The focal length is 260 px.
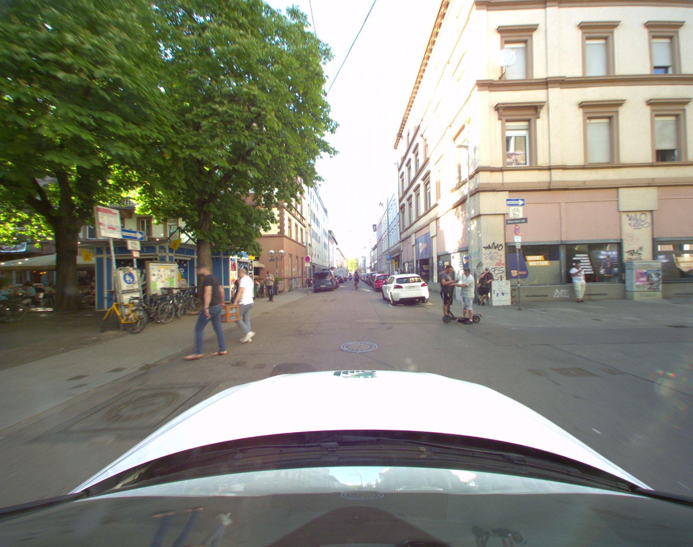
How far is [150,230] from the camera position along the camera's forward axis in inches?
930

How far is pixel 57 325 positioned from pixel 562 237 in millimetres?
19287

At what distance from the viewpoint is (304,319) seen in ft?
29.6

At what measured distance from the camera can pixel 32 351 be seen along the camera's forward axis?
5838 mm

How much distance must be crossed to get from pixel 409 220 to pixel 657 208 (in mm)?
16266

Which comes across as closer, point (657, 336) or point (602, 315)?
point (657, 336)

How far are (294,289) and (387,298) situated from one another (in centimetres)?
1262

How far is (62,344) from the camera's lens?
6.24 metres

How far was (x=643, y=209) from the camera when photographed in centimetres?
1129

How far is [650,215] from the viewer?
447 inches

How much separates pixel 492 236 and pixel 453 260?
3.40 m

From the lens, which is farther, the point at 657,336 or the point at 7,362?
the point at 657,336

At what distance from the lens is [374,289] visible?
83.2 feet

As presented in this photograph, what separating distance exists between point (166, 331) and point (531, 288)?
13.7 metres

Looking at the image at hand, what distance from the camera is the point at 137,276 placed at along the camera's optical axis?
8.03m

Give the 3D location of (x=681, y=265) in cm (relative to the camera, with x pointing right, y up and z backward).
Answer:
(1445, 30, -1134)

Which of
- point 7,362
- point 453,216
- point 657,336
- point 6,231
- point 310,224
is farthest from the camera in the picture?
point 310,224

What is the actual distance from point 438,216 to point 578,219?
697cm

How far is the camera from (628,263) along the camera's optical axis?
11.2 m

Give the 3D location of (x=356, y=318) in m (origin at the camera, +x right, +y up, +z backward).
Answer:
(0.17, -1.55, -8.72)

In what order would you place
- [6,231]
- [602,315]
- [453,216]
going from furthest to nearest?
[6,231], [453,216], [602,315]

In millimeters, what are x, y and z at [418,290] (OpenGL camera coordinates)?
(3136, -850, -12220)
